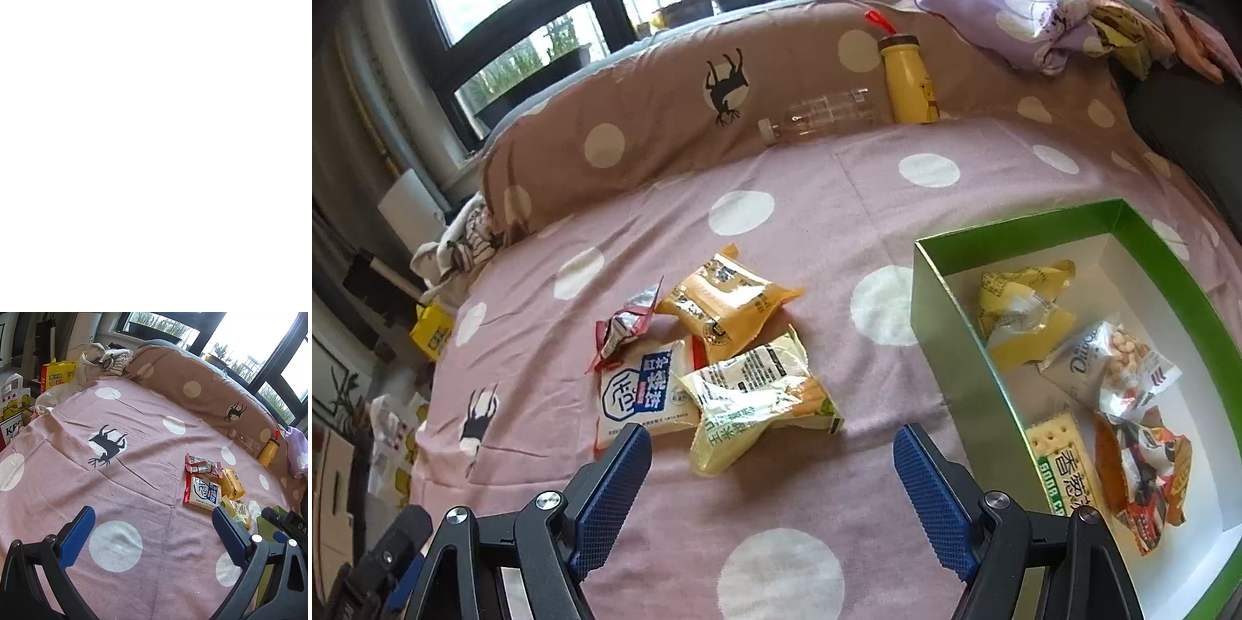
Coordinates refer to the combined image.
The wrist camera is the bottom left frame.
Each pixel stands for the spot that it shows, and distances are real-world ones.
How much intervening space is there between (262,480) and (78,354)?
3.891 feet

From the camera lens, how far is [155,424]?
1.155 ft

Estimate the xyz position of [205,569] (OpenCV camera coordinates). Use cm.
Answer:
(8.4, 16.8, 18.2)

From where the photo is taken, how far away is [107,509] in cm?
18.7

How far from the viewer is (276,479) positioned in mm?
526

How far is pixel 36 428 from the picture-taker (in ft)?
0.649

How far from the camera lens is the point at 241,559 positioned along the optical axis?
61 mm

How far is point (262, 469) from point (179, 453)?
1.466 feet

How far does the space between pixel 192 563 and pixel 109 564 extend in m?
0.125

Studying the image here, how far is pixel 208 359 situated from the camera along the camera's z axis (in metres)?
0.932

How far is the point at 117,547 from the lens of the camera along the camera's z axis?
16.3 cm

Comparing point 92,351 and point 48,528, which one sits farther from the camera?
point 92,351

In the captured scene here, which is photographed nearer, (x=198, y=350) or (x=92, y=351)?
(x=92, y=351)

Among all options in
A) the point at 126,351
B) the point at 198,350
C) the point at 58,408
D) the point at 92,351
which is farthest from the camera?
the point at 198,350

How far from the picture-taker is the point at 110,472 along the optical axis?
22.2cm

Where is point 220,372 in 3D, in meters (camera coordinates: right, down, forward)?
(0.288, -0.409, 0.492)

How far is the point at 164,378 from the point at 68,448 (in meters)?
0.459
